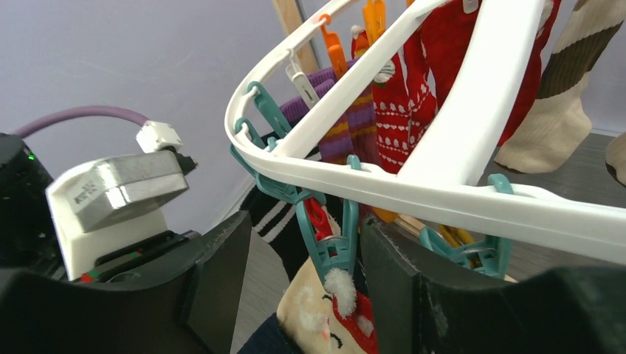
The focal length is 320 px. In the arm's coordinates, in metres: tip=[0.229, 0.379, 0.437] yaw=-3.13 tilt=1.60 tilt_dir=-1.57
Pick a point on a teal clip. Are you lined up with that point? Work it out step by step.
Teal clip: pixel (333, 250)
Spot straight below the gripper: (310, 232)
Offset right in the image ~ 0.009 m
Offset up in the image ~ -0.007 m
Image right, in the arm's axes = (cos(yaw), sin(yaw)) = (cos(-3.13), sin(-3.13)) = (-1.000, -0.012)
Image up, in the arm's axes = (-sin(yaw), cos(yaw)) = (0.012, -1.000)
Move = offset right * image right + offset up * image up = 0.009 * (-1.000, -0.012) + (-0.007) * (0.012, -1.000) = (-0.009, 0.007) m
New position = tip + move = (0.229, 0.379) + (-0.009, 0.007) = (0.220, 0.386) m
Distance to move = sqrt((-0.009)**2 + 0.007**2) = 0.011 m
Lined up (within 0.02 m)? 0.011 < 0.02, so yes
